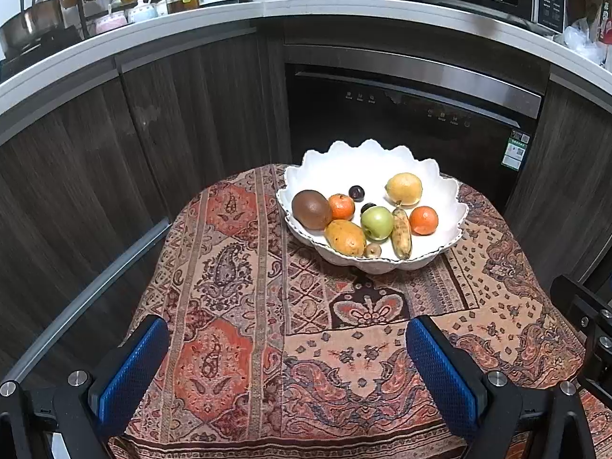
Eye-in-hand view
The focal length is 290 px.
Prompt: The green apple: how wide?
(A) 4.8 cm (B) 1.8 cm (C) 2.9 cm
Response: (A)

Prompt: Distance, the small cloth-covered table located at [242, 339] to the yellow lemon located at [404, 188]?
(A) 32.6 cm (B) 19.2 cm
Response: (A)

